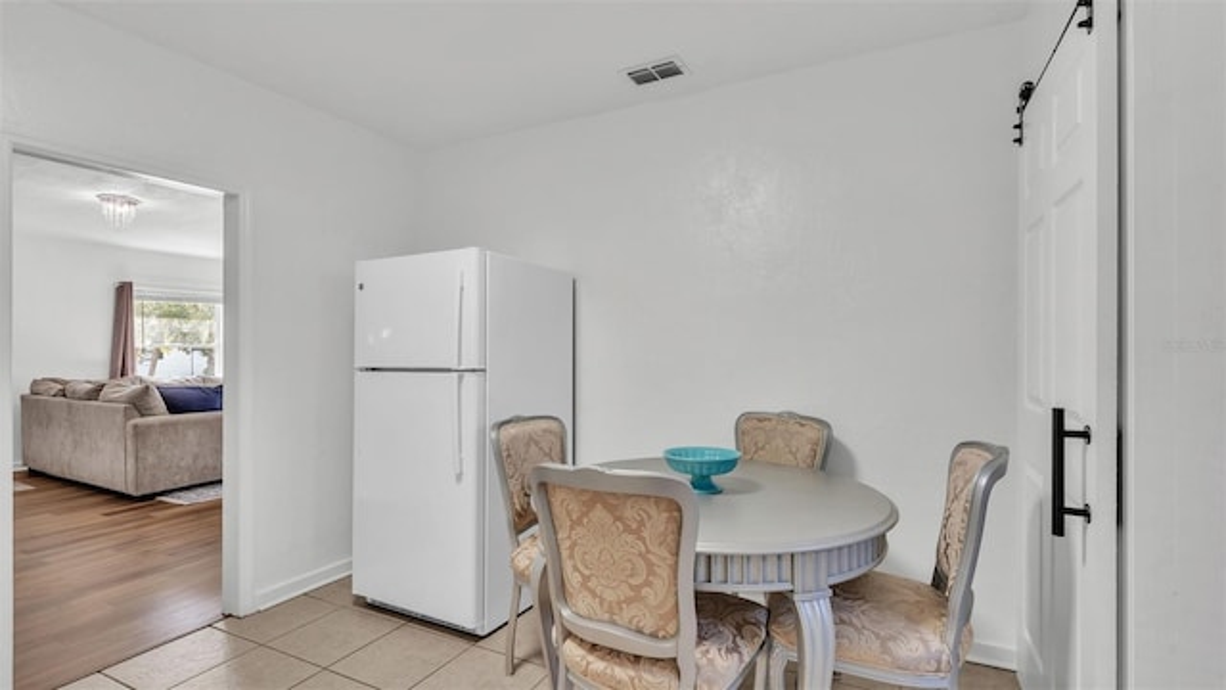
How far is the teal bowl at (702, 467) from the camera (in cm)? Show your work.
Opposite edges: (663, 455), (740, 459)
Physical span ≈ 24.9 cm
Apparent span = √((740 - 663)² + (459 - 455)²) = 77 px
Focal length ≈ 590 px
Distance = focal length × physical span / apparent span = 590 × 24.9 / 77 = 190.8 cm
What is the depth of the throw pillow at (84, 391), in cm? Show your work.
Opposite edges: (64, 387), (102, 389)
Physical span ≈ 35.5 cm
Apparent span = √((102 - 64)² + (389 - 387)²) = 38 px
Distance = focal length × physical span / apparent span = 590 × 35.5 / 38 = 551.2 cm
